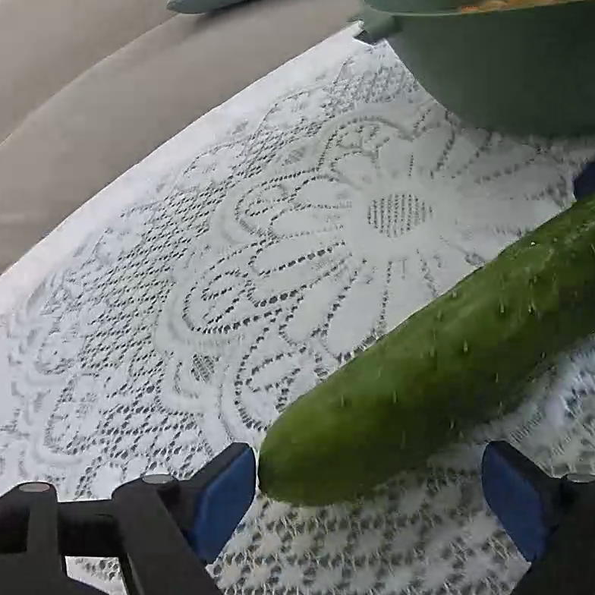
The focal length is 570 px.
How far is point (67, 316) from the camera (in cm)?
32.1
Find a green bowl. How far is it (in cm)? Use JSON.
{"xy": [555, 70], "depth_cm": 20.6}
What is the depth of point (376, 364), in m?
0.150
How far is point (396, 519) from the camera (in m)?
0.164
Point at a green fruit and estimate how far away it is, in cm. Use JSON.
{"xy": [463, 357], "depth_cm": 14.6}
